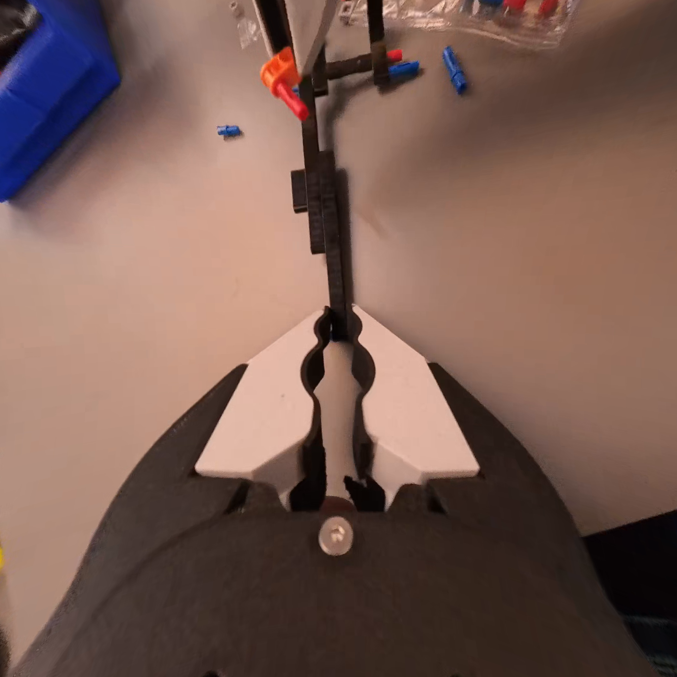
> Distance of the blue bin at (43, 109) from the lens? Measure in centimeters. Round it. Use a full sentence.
From the lens, the blue bin at (43, 109) is about 22 centimeters away.
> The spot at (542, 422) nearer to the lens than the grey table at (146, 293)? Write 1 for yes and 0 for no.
1
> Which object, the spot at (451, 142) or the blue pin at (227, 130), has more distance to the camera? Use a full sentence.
Of the spot at (451, 142) and the blue pin at (227, 130), the one with the larger depth is the blue pin at (227, 130).
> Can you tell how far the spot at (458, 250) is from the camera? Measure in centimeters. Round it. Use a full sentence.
Along the camera's viewing axis, the spot at (458, 250) is 14 centimeters out.
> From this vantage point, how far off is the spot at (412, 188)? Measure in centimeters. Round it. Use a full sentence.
The depth of the spot at (412, 188) is 15 centimeters.
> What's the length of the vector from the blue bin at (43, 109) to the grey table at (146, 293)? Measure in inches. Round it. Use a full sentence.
The vector from the blue bin at (43, 109) to the grey table at (146, 293) has a length of 7 inches.
